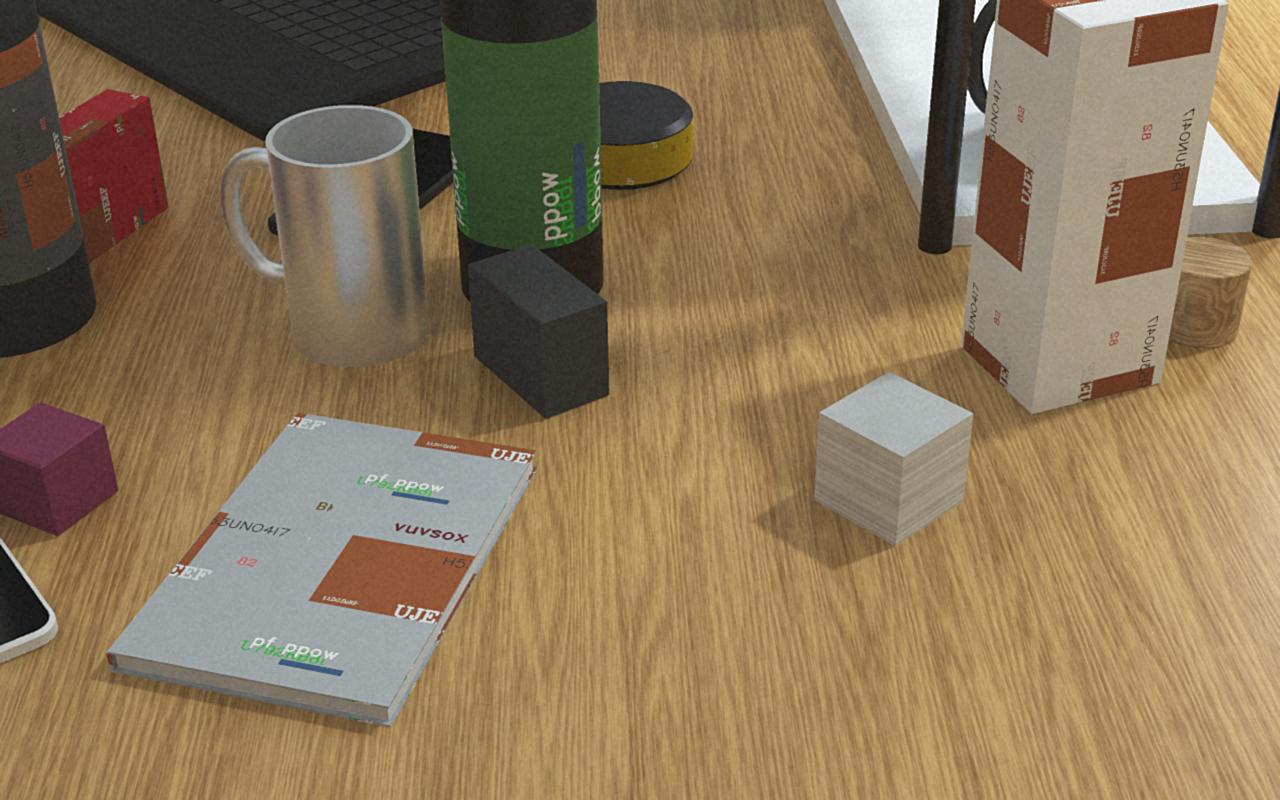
Which one is more distant from the lens: the book at (330, 569) or the spot at pixel (254, 137)?
[A] the book at (330, 569) [B] the spot at pixel (254, 137)
=> [B] the spot at pixel (254, 137)
Which one is more distant from the lens: the can at (643, 134) or the spot at pixel (524, 49)?
[A] the can at (643, 134) [B] the spot at pixel (524, 49)
=> [A] the can at (643, 134)
Which one is more distant from the lens: the spot at pixel (359, 785) or the cube at (53, 468)?
[A] the spot at pixel (359, 785) [B] the cube at (53, 468)
=> [B] the cube at (53, 468)
Which one is more distant from the lens: the spot at pixel (893, 197) or the spot at pixel (1164, 149)?
[A] the spot at pixel (893, 197) [B] the spot at pixel (1164, 149)
=> [A] the spot at pixel (893, 197)
Let me know whether the spot at pixel (370, 122) is farther from the camera than 40 centimeters.
[A] Yes [B] No
=> [A] Yes
